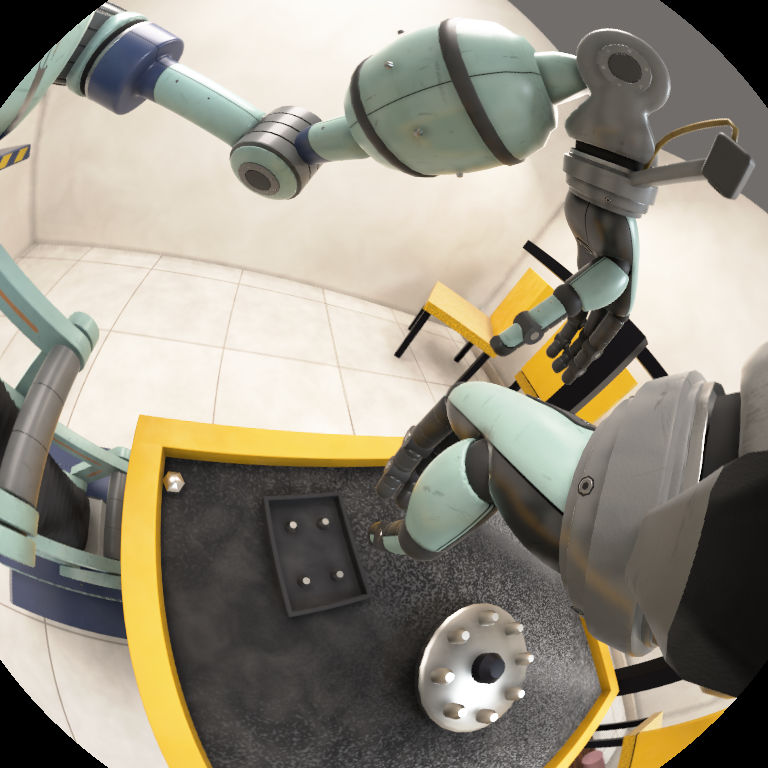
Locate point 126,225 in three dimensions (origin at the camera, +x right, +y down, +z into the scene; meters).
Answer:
(-1.630, -1.004, 1.070)

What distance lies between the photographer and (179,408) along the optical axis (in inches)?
34.48

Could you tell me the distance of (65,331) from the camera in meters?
0.151

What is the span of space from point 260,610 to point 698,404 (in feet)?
1.135

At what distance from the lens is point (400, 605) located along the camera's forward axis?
0.920 ft

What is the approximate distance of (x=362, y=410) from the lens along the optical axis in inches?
53.41

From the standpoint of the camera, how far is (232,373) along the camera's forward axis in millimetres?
1111

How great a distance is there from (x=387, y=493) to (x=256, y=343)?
131.4 cm

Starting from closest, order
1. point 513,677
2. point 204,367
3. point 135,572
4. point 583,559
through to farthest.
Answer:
point 583,559 < point 135,572 < point 513,677 < point 204,367

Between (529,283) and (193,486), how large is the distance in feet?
6.119

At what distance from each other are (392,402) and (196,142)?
74.22 inches

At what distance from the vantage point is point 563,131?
1.229m

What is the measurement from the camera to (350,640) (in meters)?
0.225

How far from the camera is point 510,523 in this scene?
0.064 meters

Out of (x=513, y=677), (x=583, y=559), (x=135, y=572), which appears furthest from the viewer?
(x=513, y=677)

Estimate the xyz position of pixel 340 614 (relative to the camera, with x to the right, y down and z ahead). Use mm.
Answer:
(-49, 259, 245)

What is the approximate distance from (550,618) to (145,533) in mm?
633

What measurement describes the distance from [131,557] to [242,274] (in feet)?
6.038

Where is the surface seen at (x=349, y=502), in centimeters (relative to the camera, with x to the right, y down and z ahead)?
(-4.6, 15.8, 35.5)

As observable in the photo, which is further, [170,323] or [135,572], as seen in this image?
[170,323]

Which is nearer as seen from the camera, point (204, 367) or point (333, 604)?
point (333, 604)

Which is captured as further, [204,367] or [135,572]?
[204,367]

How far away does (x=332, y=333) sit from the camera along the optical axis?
165.5 cm
